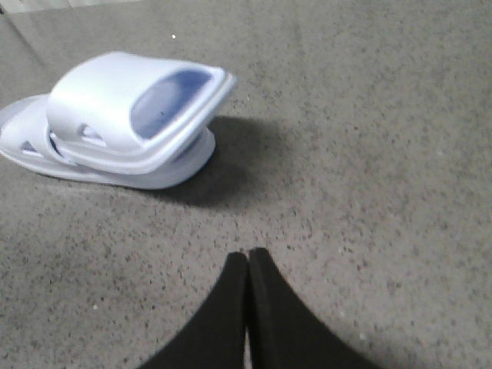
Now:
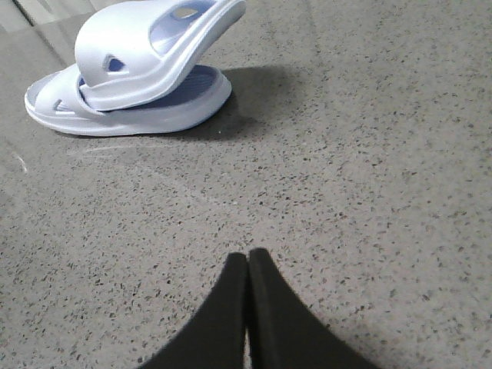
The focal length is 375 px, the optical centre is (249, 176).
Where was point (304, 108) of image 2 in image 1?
[290, 182]
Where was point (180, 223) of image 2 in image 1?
[153, 313]
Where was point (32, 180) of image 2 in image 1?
out of view
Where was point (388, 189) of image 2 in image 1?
[373, 306]
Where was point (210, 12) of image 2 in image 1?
[199, 104]
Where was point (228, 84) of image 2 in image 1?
[212, 138]
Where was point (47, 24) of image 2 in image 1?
[18, 14]
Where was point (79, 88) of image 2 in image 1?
[49, 135]
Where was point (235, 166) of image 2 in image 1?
[215, 246]
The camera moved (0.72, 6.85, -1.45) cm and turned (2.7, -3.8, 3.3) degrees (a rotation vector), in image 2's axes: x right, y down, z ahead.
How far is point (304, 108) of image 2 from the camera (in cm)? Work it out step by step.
Match in image 1: (290, 182)
Lens distortion: small
With the camera's turn undone = (290, 182) rotated by (-2.7, 3.8, -3.3) degrees = (316, 197)
Shift in y = 197 − 108 = 89 px
Pixels from centre = 197 − 176 = 21 px
Depth = (focal length × move down − pixels from centre × move ahead) ÷ shift = (375 × 6.85 − 21 × (-1.45)) ÷ 89 = (2568.75 − (-30.45)) ÷ 89 = 2599.2 ÷ 89 = 29.2 cm
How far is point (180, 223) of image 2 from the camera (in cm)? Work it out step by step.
Match in image 1: (153, 313)
Lens distortion: small
With the camera's turn undone = (153, 313) rotated by (-2.7, 3.8, -3.3) degrees = (186, 336)
Shift in y = 336 − 223 = 113 px
Pixels from centre = 336 − 176 = 160 px
Depth = (focal length × move down − pixels from centre × move ahead) ÷ shift = (375 × 6.85 − 160 × (-1.45)) ÷ 113 = (2568.75 − (-232)) ÷ 113 = 2800.75 ÷ 113 = 24.8 cm
